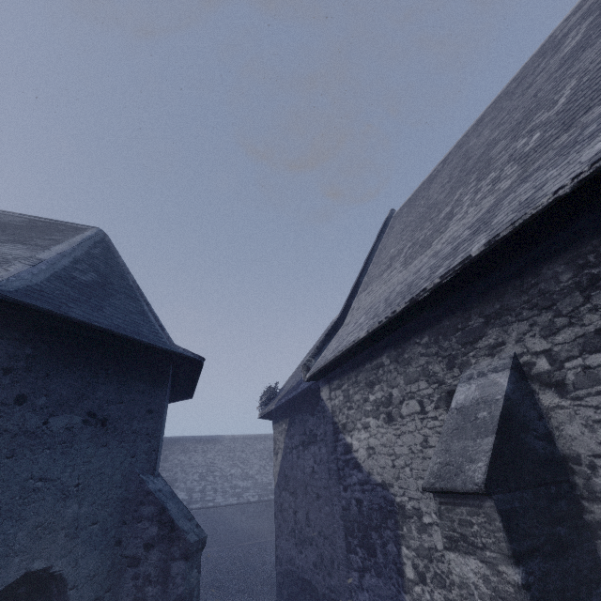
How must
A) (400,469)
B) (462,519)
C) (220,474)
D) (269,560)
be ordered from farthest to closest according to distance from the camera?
(220,474)
(269,560)
(400,469)
(462,519)

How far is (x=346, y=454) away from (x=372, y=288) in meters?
3.95

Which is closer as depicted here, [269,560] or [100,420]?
[100,420]

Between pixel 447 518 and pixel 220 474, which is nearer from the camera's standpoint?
pixel 447 518

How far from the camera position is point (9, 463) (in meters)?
3.99

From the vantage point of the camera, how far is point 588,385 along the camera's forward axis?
258cm

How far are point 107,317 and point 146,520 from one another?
3628 millimetres

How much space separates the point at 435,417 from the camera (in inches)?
159

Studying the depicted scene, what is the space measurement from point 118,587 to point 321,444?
4.99m

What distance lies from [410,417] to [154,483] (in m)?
4.67

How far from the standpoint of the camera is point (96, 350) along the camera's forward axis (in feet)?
17.6

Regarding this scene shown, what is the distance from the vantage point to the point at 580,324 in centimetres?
268

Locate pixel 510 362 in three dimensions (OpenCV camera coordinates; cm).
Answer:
(215, 64, 308)

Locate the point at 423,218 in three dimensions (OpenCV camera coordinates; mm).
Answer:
(3027, -2029, 7422)

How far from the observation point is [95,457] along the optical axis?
488 centimetres

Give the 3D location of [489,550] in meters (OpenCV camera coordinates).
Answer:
(1.40, 1.85, 2.23)

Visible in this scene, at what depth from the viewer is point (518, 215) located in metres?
2.90

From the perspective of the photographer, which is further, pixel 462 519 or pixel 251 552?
pixel 251 552

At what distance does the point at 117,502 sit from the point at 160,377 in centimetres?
221

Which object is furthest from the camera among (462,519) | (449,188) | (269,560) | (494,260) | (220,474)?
(220,474)

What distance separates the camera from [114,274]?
24.6 ft

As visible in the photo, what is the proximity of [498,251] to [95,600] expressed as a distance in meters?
7.11

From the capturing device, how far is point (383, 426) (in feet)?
16.4
